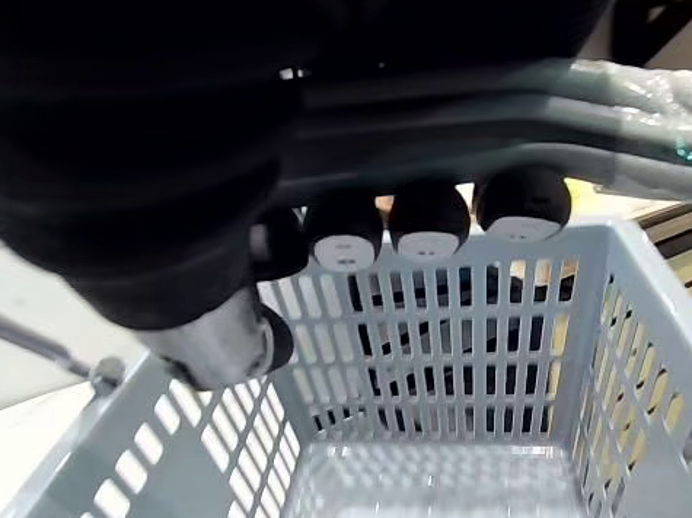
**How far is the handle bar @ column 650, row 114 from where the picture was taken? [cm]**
That's 7.4 centimetres.

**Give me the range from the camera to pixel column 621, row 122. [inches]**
2.9 inches from the camera.

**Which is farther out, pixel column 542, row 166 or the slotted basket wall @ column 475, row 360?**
The farther one is the slotted basket wall @ column 475, row 360.

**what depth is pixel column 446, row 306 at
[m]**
Estimated at 0.306 metres.

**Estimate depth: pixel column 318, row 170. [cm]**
Looks like 8.7 centimetres.

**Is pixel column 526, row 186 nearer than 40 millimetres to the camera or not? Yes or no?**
No.

